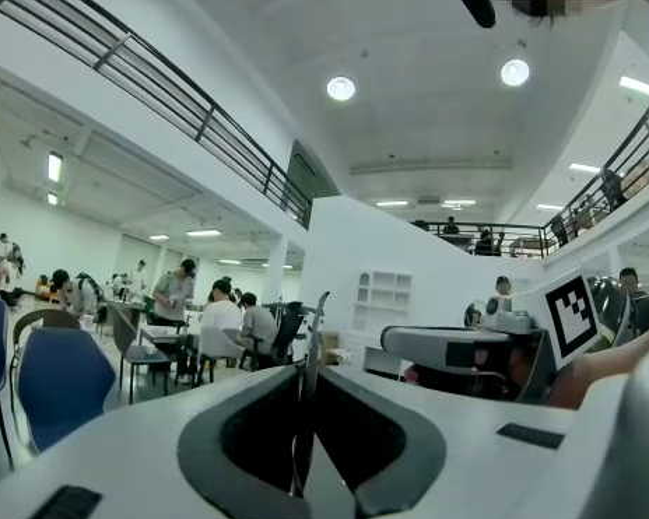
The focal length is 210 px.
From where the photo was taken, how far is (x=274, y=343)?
2.539 meters

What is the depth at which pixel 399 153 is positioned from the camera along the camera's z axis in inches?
260.89

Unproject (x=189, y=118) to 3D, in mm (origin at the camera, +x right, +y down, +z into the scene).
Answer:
(-1937, -2112, 2418)

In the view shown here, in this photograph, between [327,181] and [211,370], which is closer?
[211,370]

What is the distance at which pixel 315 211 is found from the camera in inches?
216.72

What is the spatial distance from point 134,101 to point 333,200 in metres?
4.560

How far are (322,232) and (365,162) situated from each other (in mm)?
3884

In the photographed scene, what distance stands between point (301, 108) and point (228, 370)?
229.55 inches

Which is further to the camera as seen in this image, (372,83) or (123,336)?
(372,83)

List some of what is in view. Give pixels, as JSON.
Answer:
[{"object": "thin pale tea-bag tag", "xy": [314, 325]}]

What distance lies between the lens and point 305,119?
5.025 m

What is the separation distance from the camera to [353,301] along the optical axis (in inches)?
173.40

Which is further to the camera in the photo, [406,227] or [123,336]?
[406,227]

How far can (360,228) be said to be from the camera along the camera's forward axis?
4.902 m

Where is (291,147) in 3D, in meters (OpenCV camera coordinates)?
(-0.836, -2.999, 5.229)

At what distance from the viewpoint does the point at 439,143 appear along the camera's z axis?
5857 millimetres

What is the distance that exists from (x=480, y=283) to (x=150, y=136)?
19.552 feet

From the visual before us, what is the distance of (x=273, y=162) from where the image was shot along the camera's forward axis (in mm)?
4261
